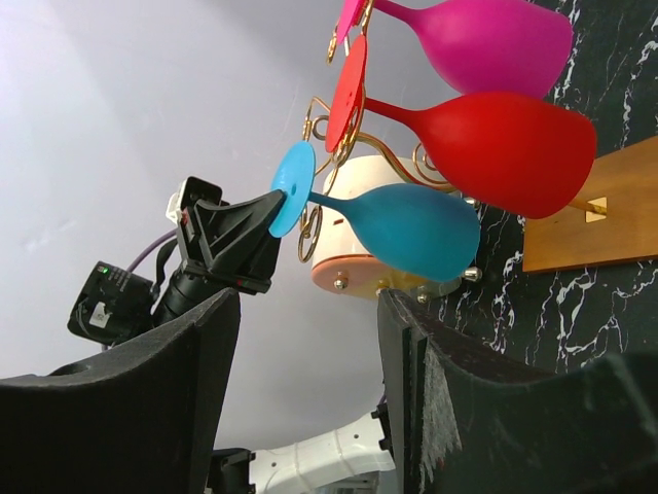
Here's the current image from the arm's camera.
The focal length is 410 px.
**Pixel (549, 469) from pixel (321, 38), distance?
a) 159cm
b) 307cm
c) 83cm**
c) 83cm

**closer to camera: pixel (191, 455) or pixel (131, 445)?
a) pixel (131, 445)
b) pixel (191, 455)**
a) pixel (131, 445)

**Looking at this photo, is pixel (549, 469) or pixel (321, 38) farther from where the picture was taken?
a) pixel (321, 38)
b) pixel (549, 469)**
a) pixel (321, 38)

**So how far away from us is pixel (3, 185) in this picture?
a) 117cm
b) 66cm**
b) 66cm

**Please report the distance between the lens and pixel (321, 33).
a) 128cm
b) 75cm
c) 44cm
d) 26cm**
b) 75cm

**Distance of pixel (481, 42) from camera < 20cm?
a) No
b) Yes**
a) No

